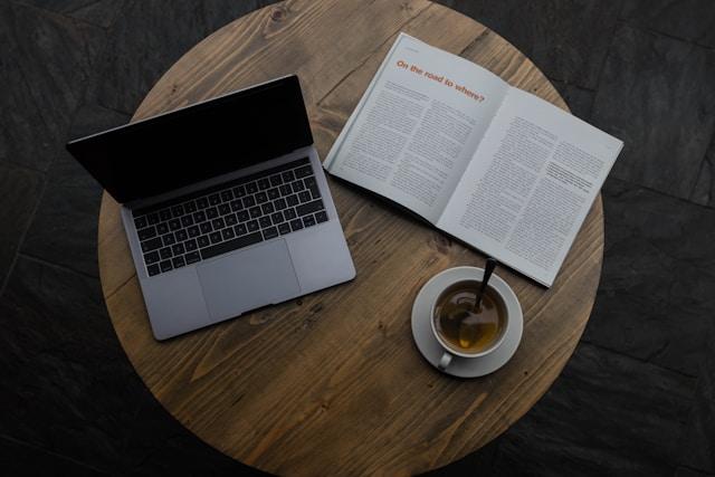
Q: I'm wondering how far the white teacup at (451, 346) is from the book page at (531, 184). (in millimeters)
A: About 262 mm
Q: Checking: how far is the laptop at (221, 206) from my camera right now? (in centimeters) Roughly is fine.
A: About 131 cm
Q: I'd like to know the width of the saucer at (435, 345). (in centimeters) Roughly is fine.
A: About 16 cm
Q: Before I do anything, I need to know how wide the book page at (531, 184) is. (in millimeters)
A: About 177 mm
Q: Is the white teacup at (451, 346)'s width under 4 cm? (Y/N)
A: N
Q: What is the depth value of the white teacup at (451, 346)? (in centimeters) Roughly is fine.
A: About 123 cm
